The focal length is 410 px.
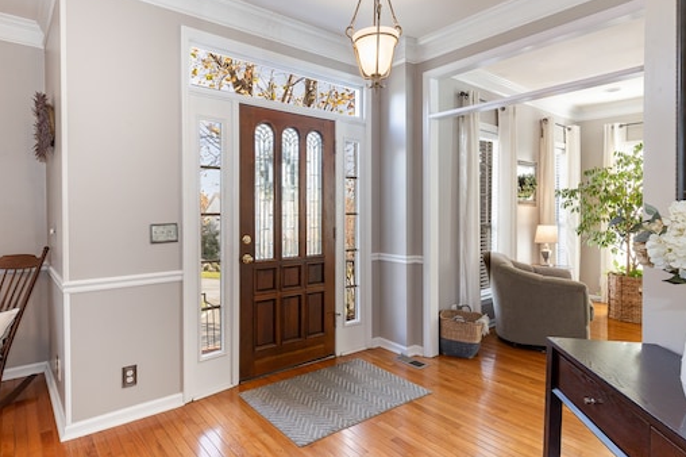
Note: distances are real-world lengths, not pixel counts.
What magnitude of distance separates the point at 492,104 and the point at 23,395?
4.20 meters

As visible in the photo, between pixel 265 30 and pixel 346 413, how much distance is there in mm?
2882

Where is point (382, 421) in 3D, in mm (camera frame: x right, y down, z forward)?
(248, 1234, 2654)

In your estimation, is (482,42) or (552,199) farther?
(552,199)

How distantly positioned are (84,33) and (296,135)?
164cm

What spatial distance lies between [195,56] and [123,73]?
1.90 ft

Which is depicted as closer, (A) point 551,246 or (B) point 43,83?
(B) point 43,83

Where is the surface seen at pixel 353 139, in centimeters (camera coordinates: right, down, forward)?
(9, -83, 384)

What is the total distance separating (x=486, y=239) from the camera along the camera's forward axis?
4907mm

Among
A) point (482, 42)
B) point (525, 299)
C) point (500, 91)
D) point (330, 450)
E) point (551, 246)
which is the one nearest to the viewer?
point (330, 450)

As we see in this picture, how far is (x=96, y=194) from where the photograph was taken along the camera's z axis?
2.39 meters

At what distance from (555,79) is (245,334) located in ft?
14.7

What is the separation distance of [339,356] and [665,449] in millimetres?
2988

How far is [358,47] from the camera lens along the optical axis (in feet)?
7.03

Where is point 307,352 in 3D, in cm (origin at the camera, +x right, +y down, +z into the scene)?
(-32, 108, 357)

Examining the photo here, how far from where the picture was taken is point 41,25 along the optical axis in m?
3.04

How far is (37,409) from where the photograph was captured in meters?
2.64

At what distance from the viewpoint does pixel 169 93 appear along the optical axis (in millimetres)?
2674

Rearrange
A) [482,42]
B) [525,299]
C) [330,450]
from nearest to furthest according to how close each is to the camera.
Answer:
[330,450], [482,42], [525,299]

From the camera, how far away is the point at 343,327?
151 inches

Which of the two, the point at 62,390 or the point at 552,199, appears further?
the point at 552,199

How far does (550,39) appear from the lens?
3031mm

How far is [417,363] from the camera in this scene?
3658 millimetres
